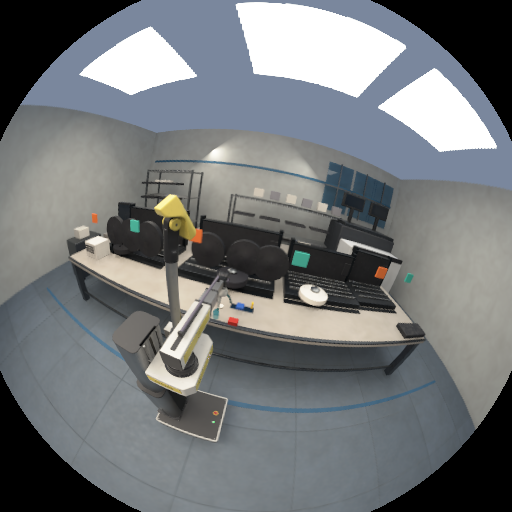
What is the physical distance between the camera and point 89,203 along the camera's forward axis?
2.960m

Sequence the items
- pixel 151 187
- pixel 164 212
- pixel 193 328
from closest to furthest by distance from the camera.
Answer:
1. pixel 164 212
2. pixel 193 328
3. pixel 151 187

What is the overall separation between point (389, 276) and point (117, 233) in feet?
17.478

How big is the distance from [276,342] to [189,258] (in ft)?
5.837

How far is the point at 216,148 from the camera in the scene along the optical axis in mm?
4769

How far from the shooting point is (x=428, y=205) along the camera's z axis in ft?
9.678

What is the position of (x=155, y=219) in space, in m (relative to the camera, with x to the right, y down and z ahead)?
(-1.730, -0.628, 2.510)

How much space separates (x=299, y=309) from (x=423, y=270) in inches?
172.83

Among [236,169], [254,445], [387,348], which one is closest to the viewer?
[254,445]

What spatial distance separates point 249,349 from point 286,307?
89.5cm

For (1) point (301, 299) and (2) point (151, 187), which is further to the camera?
(2) point (151, 187)

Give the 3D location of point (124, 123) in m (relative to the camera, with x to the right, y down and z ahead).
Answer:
(-4.155, -4.186, 2.968)

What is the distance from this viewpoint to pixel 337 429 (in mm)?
1003

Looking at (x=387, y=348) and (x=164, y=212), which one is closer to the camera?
(x=164, y=212)

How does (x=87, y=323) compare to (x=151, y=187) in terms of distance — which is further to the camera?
(x=151, y=187)

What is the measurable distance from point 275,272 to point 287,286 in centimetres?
26.8

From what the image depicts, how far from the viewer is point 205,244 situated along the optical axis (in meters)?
1.956

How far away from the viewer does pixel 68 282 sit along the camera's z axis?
1.973 meters

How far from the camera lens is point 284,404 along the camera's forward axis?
4.497ft

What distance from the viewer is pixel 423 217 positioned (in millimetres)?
3193

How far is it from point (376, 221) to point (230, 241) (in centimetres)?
387.0

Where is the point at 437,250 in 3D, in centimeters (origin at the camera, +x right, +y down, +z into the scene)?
(479.0, -14.5, 259.6)

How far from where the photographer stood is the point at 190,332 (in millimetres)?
622
